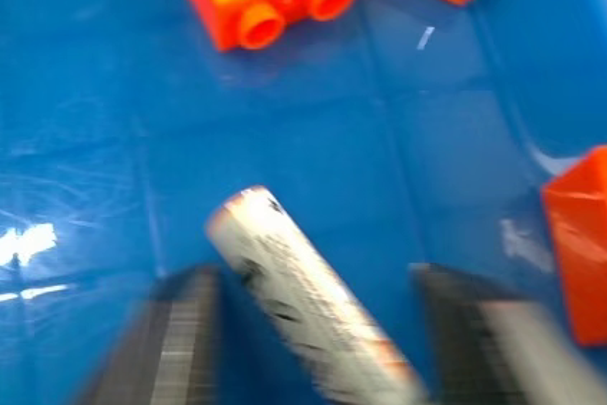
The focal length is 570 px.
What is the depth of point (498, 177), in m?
0.113
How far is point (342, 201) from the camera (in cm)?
11.3
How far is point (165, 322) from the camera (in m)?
0.083
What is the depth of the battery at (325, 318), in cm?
10.0
